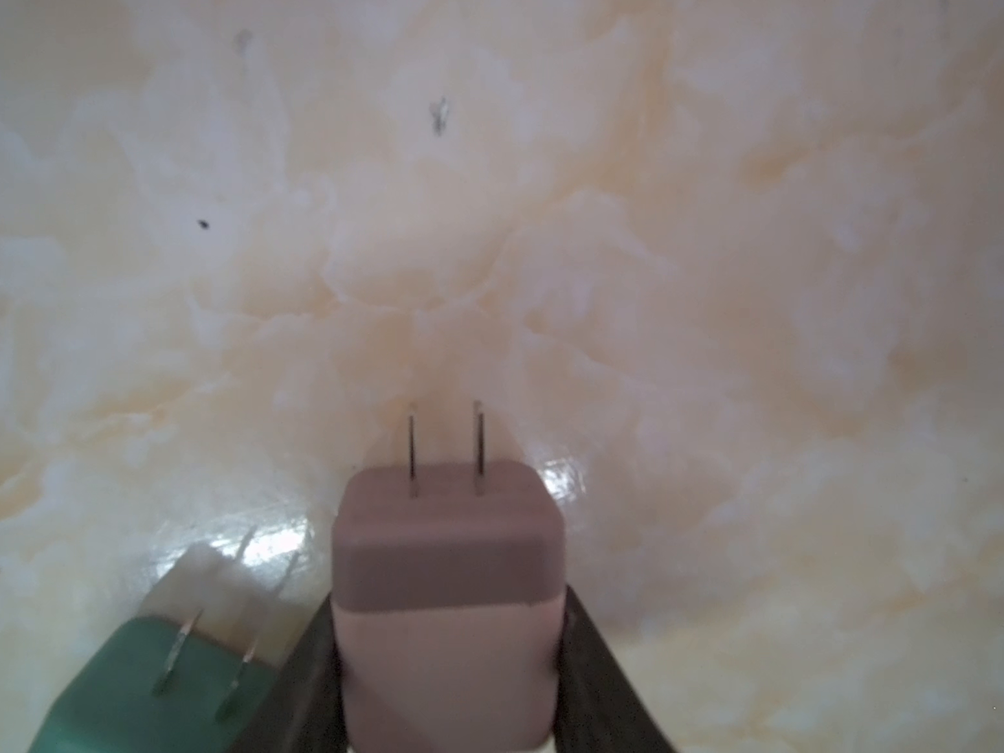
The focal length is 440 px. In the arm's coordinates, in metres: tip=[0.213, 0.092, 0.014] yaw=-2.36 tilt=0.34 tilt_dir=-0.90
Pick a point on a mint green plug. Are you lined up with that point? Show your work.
Mint green plug: pixel (144, 688)
Spot straight below the gripper: (447, 615)
Error right in the image ≈ -0.060 m
Error up in the image ≈ -0.007 m
Image right, in the arm's axes = (cos(yaw), sin(yaw)) = (cos(-2.36), sin(-2.36)) = (-0.710, -0.704)
Image up, in the arm's axes = (-sin(yaw), cos(yaw)) = (0.704, -0.710)
Move = error right * image right + error up * image up = -0.060 * (-0.710, -0.704) + (-0.007) * (0.704, -0.710) = (0.038, 0.047) m
Goal = tip + move = (0.213, 0.092) + (0.038, 0.047) = (0.251, 0.139) m
Length of the move = sqrt(0.038^2 + 0.047^2) = 0.060 m
Lined up (within 0.02 m)? 0.060 >= 0.02, so no
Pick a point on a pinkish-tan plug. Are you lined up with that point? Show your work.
Pinkish-tan plug: pixel (445, 548)
Spot straight below the gripper: (447, 615)
Error right in the image ≈ -0.001 m
Error up in the image ≈ 0.026 m
Image right, in the arm's axes = (cos(yaw), sin(yaw)) = (cos(-2.36), sin(-2.36)) = (-0.710, -0.704)
Image up, in the arm's axes = (-sin(yaw), cos(yaw)) = (0.704, -0.710)
Move = error right * image right + error up * image up = -0.001 * (-0.710, -0.704) + 0.026 * (0.704, -0.710) = (0.019, -0.018) m
Goal = tip + move = (0.213, 0.092) + (0.019, -0.018) = (0.232, 0.074) m
Length of the move = sqrt(0.019^2 + (-0.018)^2) = 0.026 m
Lined up (within 0.02 m)? 0.026 >= 0.02, so no
